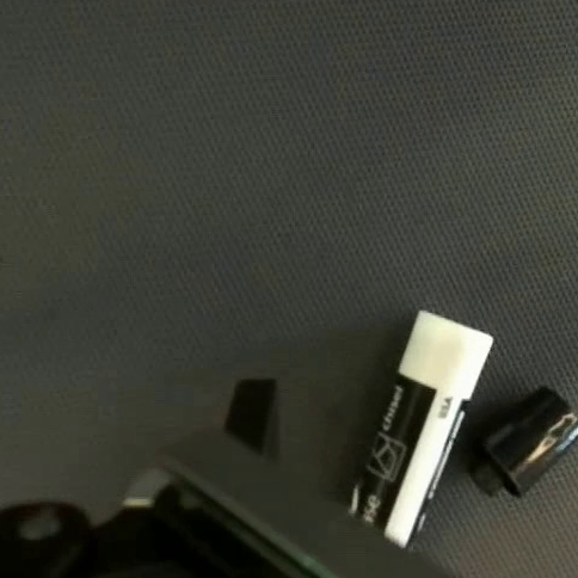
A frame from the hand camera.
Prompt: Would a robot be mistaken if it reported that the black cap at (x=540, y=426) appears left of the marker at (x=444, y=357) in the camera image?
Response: yes

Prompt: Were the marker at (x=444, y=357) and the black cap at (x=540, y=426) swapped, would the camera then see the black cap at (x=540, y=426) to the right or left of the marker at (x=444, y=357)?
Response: left

